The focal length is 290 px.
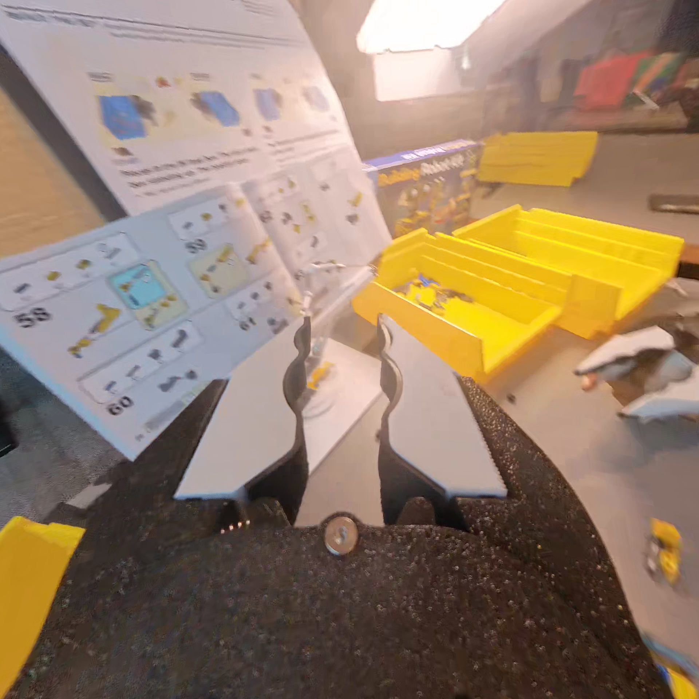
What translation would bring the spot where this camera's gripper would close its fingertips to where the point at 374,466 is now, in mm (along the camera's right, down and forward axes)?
(30, 151, 191)

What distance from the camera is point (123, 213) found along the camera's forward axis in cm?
18.6

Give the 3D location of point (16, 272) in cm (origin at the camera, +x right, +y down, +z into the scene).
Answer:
(-17.3, -4.0, 15.2)

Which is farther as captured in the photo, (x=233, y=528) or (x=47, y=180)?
(x=47, y=180)

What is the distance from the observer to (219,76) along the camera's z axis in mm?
241

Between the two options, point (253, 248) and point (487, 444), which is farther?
point (253, 248)

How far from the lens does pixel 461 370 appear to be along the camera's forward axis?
40.1 cm

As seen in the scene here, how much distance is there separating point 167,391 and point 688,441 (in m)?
0.528

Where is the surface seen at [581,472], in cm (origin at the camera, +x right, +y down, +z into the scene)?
(25.1, 13.2, 31.7)

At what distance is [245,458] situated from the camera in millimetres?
69

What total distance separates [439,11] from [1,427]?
6.709 feet

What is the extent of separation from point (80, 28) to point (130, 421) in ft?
0.801

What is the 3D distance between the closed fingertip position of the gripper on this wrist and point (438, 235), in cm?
49.6

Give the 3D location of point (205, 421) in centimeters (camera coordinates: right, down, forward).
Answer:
(-3.9, 1.9, 7.9)

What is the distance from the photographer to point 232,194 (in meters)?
0.222

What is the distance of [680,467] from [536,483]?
40.8 cm

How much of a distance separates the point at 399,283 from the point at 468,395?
55.8 centimetres

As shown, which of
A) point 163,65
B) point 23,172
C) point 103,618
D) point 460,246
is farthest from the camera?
point 460,246

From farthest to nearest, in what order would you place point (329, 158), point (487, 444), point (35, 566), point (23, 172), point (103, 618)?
1. point (329, 158)
2. point (35, 566)
3. point (23, 172)
4. point (487, 444)
5. point (103, 618)

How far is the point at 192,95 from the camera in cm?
22.4

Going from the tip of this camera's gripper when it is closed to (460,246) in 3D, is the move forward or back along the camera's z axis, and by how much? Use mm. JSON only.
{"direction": "forward", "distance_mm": 390}

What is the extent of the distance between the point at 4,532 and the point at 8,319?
193 millimetres

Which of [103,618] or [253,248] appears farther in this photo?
[253,248]

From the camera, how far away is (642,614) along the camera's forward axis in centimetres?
23.3

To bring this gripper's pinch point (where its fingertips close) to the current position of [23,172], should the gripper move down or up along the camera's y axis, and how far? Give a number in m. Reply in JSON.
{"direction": "up", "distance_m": 0.081}

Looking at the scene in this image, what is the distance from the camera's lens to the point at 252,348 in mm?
233

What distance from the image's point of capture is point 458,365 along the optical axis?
399 millimetres
